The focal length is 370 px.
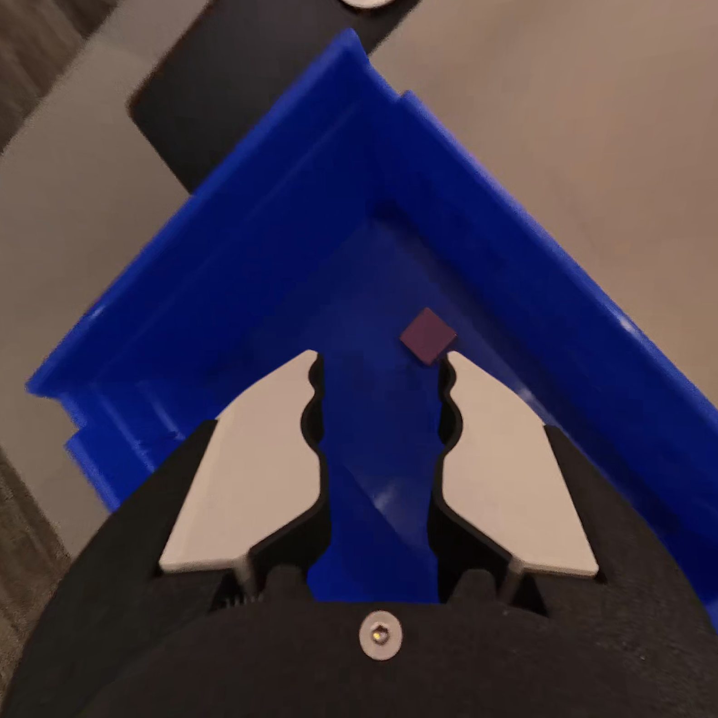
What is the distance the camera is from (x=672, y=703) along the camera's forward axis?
42mm

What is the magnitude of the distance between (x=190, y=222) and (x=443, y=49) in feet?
0.649

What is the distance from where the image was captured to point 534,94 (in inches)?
8.74

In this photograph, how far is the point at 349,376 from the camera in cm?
24.7

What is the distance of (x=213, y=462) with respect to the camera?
0.081 m

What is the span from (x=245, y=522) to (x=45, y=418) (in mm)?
347

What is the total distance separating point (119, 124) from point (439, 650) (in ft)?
1.281

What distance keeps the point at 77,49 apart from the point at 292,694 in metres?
1.839

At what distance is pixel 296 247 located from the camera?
0.224m

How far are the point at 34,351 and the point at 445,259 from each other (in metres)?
0.341

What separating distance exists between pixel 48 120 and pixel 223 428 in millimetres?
379

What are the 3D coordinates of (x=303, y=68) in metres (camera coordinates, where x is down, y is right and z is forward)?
(-0.196, -0.036, 0.265)

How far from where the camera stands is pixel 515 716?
3.9cm

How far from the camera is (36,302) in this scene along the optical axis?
0.326 metres

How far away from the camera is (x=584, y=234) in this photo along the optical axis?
0.694 ft

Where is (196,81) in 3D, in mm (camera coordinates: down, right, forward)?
(-200, -117, 288)

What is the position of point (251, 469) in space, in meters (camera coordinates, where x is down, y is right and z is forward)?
(0.024, -0.023, 0.080)

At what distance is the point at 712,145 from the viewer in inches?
7.65
